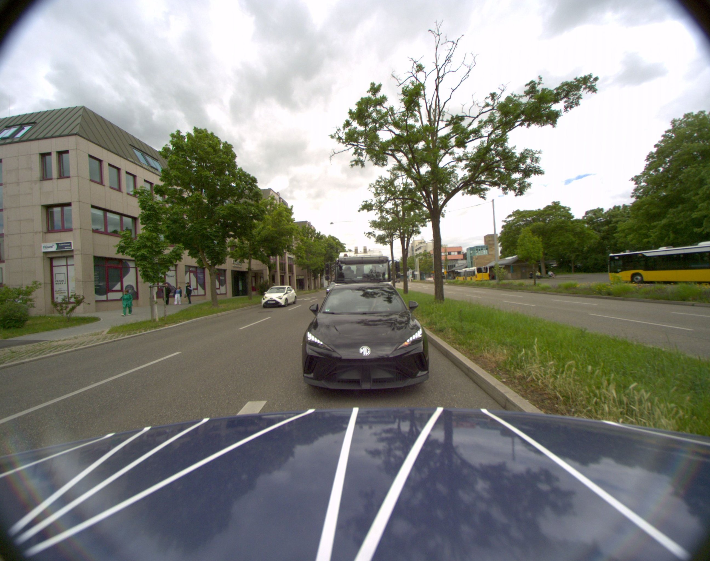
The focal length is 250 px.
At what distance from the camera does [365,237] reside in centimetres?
2183

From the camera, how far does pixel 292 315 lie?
42.9ft

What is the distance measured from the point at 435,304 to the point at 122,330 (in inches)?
511

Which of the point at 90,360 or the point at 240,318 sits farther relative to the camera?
the point at 240,318

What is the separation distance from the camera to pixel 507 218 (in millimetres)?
45586

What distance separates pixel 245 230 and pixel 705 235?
132ft

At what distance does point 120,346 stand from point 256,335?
384 cm

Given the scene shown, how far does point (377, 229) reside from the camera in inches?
772

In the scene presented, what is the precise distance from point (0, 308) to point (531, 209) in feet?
191

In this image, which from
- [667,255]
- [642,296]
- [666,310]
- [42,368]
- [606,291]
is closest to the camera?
[42,368]

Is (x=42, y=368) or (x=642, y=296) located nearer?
(x=42, y=368)

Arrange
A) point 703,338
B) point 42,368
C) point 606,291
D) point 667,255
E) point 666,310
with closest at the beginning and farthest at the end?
point 42,368
point 703,338
point 666,310
point 606,291
point 667,255

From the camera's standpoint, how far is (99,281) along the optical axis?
54.3 ft

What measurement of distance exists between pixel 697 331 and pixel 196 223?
72.0ft

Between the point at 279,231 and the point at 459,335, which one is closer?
the point at 459,335

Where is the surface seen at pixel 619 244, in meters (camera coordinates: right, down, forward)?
(46.00, -6.79, 43.61)

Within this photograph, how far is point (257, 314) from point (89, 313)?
11.0 metres

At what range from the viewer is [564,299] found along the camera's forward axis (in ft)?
52.8

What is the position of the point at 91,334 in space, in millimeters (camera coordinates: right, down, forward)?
(-10822, 2109, 10202)

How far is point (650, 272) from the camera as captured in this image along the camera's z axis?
21.0 meters

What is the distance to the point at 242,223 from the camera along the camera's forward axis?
1601 cm

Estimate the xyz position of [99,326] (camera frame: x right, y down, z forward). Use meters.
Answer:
(-12.31, 2.05, 11.95)

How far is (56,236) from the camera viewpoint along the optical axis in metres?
15.7
